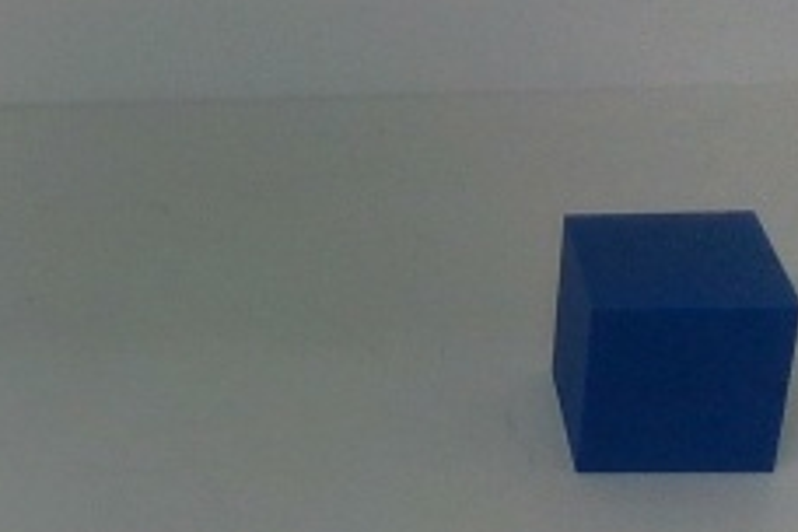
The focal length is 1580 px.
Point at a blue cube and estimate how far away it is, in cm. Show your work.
Location: (677, 299)
Endpoints: (677, 215), (677, 470)
Apparent size = 470 - 215 = 255 px
Actual size: about 6.8 cm
Depth = focal length * actual size / apparent size = 1580 * 6.8 / 255 = 42.1 cm
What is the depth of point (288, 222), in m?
0.551
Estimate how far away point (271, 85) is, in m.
0.641
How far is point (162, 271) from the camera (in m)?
0.525
